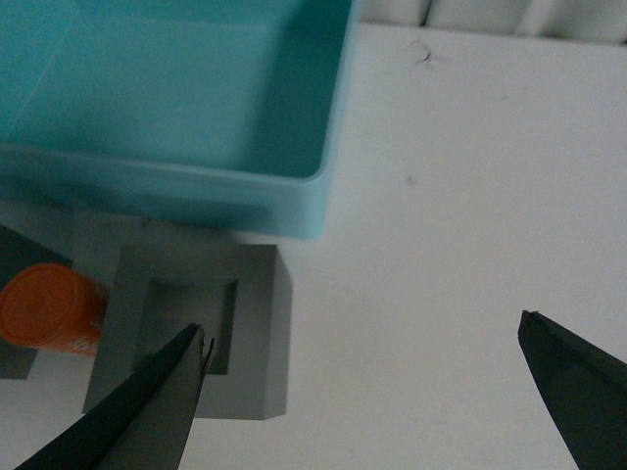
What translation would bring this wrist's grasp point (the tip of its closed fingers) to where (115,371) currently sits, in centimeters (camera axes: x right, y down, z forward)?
(-11.0, 4.5, 9.8)

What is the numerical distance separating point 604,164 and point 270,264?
0.960 ft

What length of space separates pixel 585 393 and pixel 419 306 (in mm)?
205

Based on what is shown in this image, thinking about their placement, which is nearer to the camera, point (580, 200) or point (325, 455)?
point (325, 455)

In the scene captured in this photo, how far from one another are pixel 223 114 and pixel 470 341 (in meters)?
0.280

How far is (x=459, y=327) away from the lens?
0.902ft

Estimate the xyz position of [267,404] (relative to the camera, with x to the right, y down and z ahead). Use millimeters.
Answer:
(-23, 84, 196)

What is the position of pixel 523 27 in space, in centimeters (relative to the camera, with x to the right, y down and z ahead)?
(20.1, -20.3, 37.0)

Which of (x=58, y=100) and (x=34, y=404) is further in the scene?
(x=58, y=100)

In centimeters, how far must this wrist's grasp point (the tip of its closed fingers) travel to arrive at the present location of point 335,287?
19.1

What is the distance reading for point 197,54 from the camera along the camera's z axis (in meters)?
0.389

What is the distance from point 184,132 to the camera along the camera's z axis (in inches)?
13.82

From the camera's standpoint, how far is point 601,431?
76mm

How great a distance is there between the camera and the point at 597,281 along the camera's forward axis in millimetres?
282

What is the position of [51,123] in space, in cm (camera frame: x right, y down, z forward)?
(-24.7, -10.9, 36.4)

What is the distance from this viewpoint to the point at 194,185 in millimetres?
229

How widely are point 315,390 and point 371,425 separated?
43 mm

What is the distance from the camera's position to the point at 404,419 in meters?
0.254

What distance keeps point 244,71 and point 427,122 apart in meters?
0.180

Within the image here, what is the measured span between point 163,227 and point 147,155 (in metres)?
0.076

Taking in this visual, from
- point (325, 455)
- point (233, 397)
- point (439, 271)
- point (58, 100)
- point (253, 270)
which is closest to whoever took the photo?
point (233, 397)

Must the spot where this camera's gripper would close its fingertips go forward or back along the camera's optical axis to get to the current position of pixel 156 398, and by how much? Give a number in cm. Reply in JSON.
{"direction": "back", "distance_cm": 2.5}

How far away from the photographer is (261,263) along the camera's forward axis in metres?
0.215

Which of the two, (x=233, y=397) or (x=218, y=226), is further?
(x=218, y=226)

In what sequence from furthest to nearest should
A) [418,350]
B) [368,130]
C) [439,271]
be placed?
[368,130]
[439,271]
[418,350]

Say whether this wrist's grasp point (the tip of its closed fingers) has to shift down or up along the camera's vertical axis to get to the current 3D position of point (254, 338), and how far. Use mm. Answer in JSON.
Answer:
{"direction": "down", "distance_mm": 28}

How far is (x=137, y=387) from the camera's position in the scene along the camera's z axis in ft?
0.246
